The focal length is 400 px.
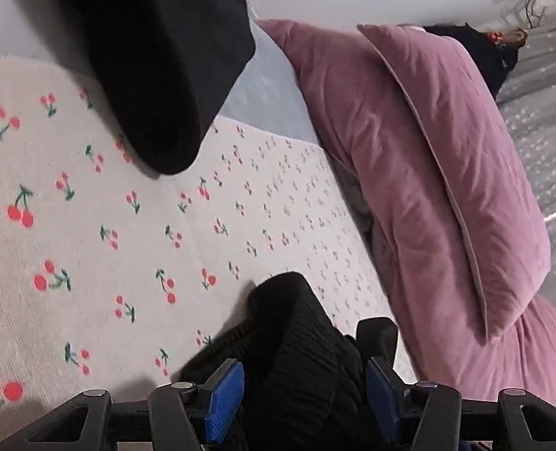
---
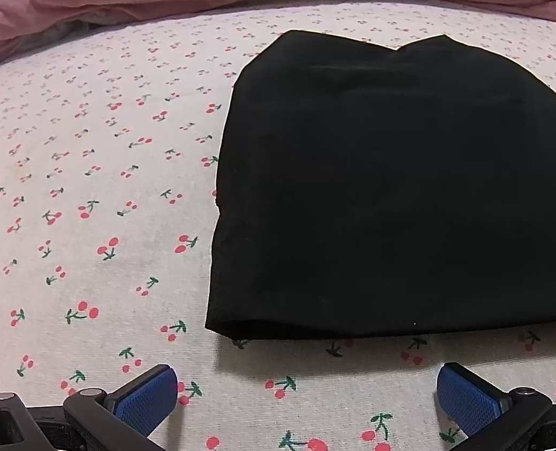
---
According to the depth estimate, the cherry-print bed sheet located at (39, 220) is 24.6 cm from the camera.
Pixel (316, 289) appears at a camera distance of 16.3 cm.
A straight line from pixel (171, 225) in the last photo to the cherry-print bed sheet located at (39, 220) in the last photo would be 10.6 cm long.
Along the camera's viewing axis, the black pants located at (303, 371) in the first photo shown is 17.0 cm out.
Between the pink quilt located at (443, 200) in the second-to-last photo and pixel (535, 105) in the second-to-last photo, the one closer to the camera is the pink quilt located at (443, 200) in the second-to-last photo.
